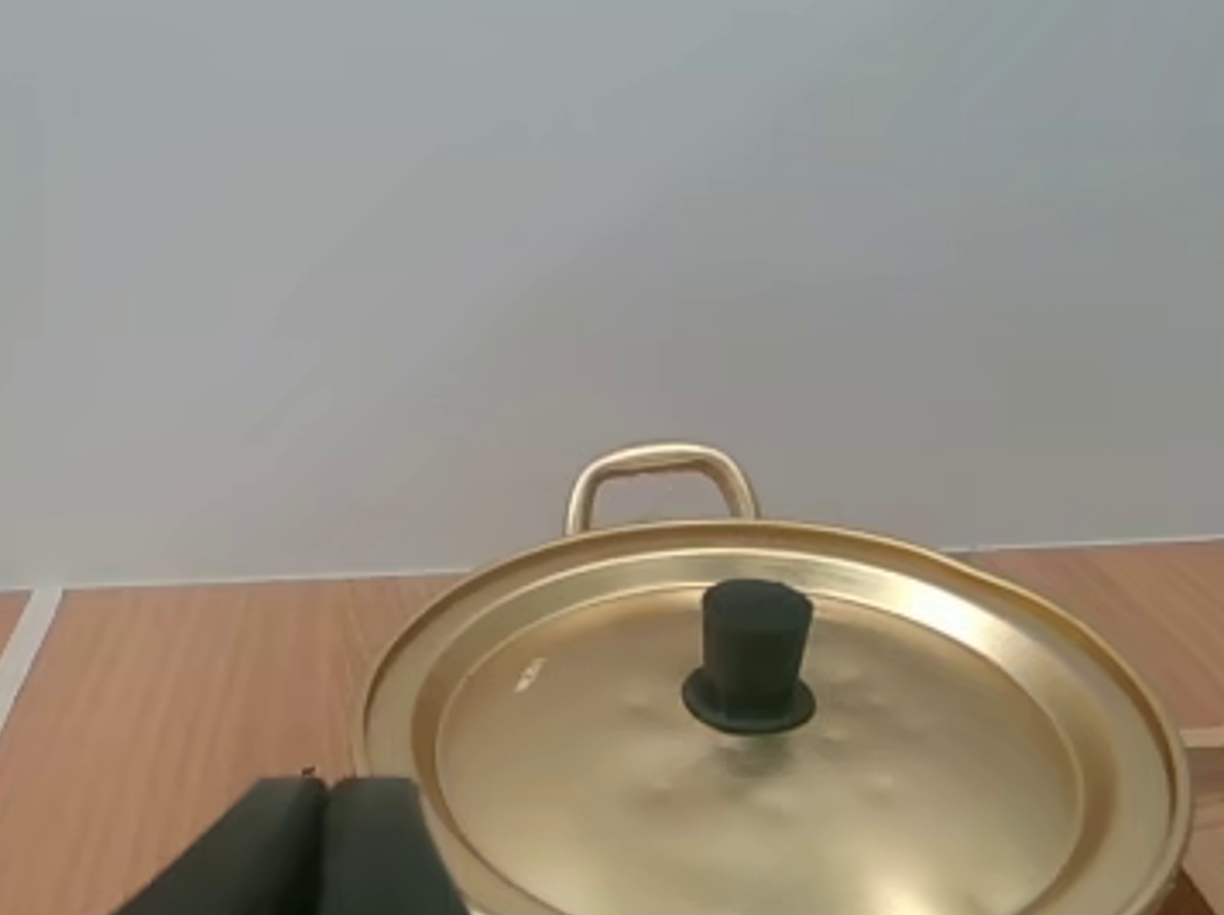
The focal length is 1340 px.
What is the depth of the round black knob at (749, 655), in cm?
27.7
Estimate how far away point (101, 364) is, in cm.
45.3
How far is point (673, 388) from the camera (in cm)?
46.6
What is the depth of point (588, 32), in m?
0.41
